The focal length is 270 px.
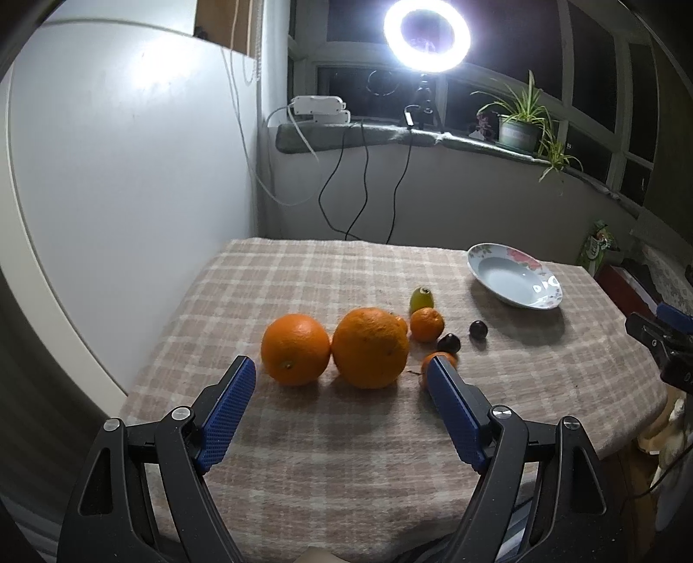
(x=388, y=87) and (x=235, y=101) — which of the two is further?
(x=388, y=87)

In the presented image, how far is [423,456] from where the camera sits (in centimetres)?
18.2

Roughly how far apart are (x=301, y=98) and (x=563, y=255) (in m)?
1.05

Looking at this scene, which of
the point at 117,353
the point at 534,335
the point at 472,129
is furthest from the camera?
the point at 472,129

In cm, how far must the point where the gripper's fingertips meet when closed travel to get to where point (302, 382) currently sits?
10.3

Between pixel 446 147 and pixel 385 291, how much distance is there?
49.1cm

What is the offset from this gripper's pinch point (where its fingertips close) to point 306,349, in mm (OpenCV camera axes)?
(-28, 15, 81)

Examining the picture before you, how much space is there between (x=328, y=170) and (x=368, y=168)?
0.340 ft

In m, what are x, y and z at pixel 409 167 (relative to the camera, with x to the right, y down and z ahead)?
(0.179, -0.314, 0.632)

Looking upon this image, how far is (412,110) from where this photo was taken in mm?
627

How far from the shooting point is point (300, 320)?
0.761ft

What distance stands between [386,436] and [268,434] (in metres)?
0.10

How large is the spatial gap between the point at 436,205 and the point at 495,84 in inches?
42.35

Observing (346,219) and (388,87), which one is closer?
(346,219)

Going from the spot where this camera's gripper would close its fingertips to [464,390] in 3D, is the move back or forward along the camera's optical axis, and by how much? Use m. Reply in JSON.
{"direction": "back", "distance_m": 0.047}

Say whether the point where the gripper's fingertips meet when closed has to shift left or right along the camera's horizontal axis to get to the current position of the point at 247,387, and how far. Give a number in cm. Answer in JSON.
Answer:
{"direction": "left", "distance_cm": 4.0}

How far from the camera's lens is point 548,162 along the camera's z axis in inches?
22.37

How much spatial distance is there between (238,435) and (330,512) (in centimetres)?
10.3

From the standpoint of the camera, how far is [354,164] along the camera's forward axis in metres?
0.63

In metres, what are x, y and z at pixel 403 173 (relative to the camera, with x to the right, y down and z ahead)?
(0.162, -0.298, 0.640)

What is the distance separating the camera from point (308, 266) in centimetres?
40.6

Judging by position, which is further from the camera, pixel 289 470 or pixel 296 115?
pixel 296 115

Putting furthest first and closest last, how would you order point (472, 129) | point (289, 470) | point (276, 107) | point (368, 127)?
point (472, 129), point (276, 107), point (368, 127), point (289, 470)

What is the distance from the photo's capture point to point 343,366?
220 millimetres

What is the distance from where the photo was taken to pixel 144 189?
9.67 inches

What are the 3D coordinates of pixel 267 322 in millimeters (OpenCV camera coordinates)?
(-88, 42, 308)

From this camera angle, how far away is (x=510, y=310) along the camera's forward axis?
1.101ft
